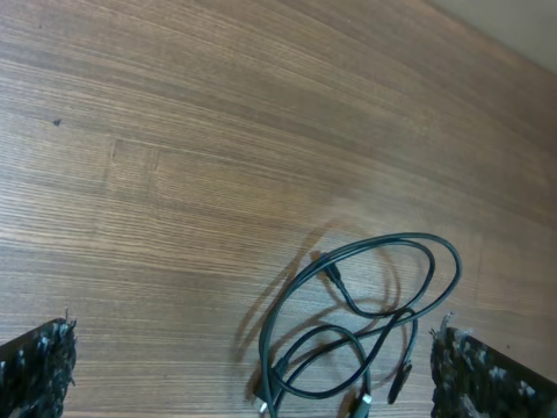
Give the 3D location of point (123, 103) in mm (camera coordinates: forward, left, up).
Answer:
(318, 134, 91)

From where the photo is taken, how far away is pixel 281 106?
39.1 centimetres

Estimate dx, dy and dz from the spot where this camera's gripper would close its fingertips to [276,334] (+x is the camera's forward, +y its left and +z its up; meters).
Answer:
(0.277, -0.004, -0.090)

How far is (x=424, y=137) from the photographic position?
48.5 cm

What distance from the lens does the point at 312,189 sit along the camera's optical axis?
402mm

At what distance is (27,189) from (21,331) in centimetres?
10.8

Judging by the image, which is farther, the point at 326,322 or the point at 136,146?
the point at 326,322

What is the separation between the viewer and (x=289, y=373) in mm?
376

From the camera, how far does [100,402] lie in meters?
0.295

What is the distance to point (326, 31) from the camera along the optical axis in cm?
42.5

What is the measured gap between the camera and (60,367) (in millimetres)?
87

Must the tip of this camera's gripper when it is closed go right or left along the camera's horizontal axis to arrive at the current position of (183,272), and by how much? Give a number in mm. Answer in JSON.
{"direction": "left", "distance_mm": 79}

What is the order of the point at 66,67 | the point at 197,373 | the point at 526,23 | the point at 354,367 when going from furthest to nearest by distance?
the point at 526,23 → the point at 354,367 → the point at 197,373 → the point at 66,67

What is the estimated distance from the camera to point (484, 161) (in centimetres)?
53.8

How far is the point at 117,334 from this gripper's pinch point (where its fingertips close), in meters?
0.254

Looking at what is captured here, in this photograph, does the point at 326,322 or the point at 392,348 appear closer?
the point at 326,322

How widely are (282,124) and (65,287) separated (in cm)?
25.0

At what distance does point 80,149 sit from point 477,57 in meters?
0.534

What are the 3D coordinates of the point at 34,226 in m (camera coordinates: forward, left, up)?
(0.281, 0.190, -0.014)

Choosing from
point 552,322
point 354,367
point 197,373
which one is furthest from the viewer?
point 552,322

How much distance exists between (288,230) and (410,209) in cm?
17.2

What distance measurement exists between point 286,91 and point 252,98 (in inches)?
1.60

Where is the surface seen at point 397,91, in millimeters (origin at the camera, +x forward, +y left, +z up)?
(469, -145, 144)

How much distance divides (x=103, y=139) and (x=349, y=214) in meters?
0.261

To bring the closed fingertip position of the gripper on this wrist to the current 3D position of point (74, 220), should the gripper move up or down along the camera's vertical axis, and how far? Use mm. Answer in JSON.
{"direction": "up", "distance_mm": 25}

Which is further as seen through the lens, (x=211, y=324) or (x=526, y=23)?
(x=526, y=23)

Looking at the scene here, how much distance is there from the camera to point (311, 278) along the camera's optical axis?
1.294ft
